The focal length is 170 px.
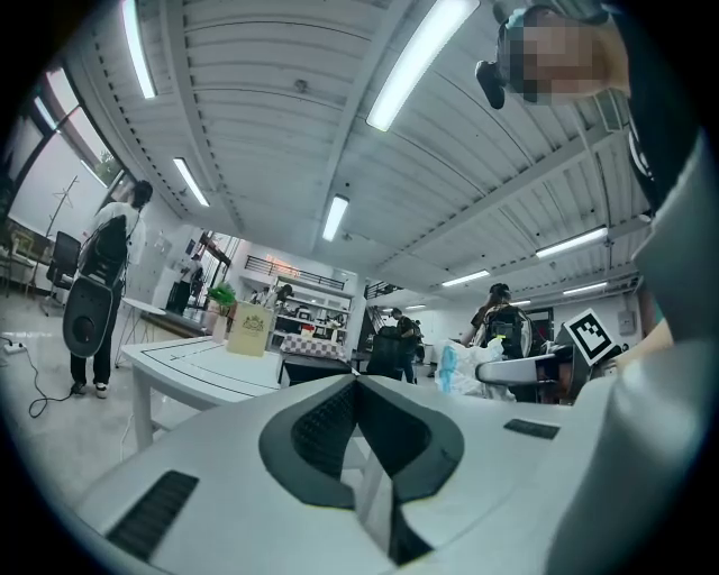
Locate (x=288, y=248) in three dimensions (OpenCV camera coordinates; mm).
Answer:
(-1926, -1015, 4286)

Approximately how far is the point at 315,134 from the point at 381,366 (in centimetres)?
306.6

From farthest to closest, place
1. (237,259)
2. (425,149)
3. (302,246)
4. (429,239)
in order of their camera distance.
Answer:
(237,259)
(302,246)
(429,239)
(425,149)

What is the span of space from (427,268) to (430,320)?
7.031 ft

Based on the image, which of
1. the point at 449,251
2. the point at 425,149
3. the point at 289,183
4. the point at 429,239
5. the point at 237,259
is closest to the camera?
the point at 425,149

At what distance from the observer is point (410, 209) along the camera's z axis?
249.6 centimetres

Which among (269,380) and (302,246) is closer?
(269,380)

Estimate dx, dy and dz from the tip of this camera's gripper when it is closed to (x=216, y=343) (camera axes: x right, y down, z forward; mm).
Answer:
(-681, 212, 524)

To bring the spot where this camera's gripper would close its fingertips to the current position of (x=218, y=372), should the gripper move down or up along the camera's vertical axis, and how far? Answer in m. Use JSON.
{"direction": "down", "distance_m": 0.196}

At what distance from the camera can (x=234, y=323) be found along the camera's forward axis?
62.0 cm

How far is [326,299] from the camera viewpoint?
180.15 inches

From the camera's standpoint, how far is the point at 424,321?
565.3 centimetres

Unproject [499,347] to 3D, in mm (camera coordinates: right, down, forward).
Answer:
(195, 86, 191)

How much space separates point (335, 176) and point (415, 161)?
1.090m

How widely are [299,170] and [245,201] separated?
1620mm

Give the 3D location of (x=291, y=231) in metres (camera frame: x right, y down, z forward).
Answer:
(-1.617, -1.292, 3.739)

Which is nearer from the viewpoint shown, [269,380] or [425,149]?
[269,380]

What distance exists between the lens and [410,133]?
4.501ft

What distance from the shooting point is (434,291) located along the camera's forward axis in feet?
16.382

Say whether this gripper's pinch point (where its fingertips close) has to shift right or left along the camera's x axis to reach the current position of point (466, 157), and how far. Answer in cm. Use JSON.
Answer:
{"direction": "right", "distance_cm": 119.3}

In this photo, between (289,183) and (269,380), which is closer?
(269,380)

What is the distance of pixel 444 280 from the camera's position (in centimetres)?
479.1

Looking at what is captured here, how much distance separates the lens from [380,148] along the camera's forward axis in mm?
1625

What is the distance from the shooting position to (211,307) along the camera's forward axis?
574.9cm

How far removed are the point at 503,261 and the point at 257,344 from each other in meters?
4.510

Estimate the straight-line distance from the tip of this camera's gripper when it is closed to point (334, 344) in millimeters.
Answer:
2405

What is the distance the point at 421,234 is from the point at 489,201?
1349mm
